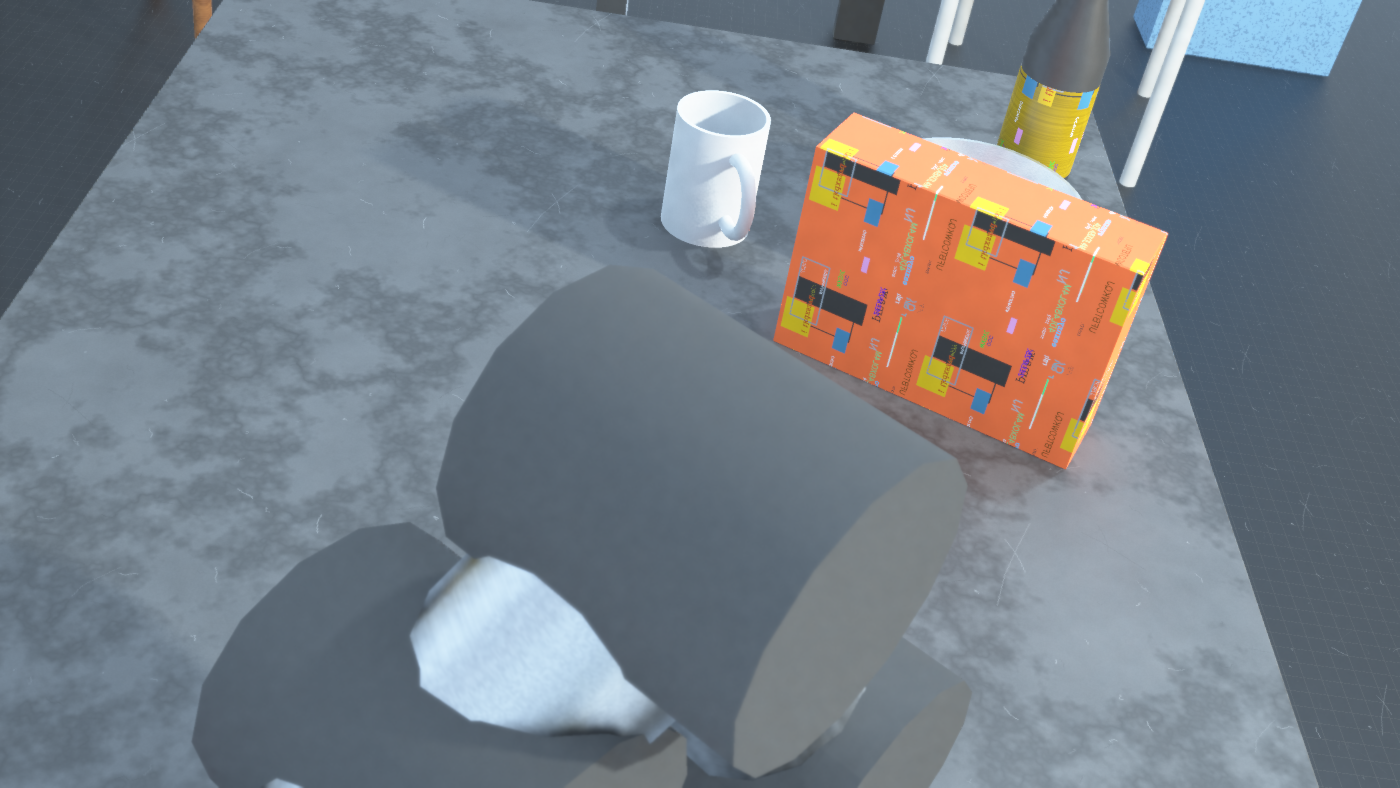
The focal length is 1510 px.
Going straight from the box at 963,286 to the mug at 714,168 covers 217 mm.
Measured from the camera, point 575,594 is 382 mm away.
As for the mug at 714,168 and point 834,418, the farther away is the mug at 714,168.
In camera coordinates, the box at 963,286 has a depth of 910 mm.
